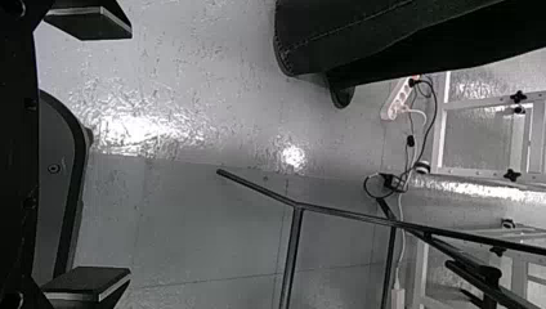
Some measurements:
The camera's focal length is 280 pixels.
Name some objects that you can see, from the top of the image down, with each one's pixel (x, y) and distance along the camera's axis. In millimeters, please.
- white power strip: [394, 104]; 1036 mm
- black power adapter: [392, 182]; 1061 mm
- black metal frame: [482, 276]; 362 mm
- white metal frame: [520, 277]; 1096 mm

